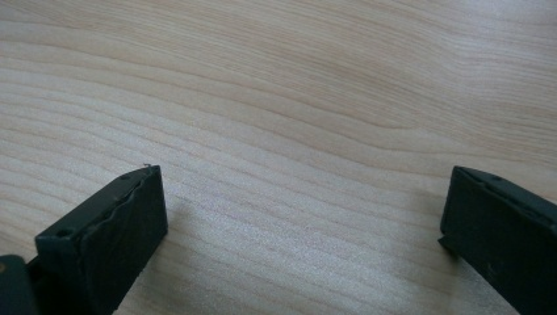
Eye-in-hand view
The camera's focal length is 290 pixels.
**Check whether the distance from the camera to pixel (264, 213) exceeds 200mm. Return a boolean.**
False

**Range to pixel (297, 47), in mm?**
Approx. 133mm.

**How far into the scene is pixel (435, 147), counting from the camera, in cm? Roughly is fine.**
Approx. 11cm.

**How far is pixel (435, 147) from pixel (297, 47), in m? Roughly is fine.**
Approx. 0.07m.

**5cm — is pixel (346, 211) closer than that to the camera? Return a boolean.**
False

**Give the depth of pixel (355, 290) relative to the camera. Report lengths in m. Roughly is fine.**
Approx. 0.09m.

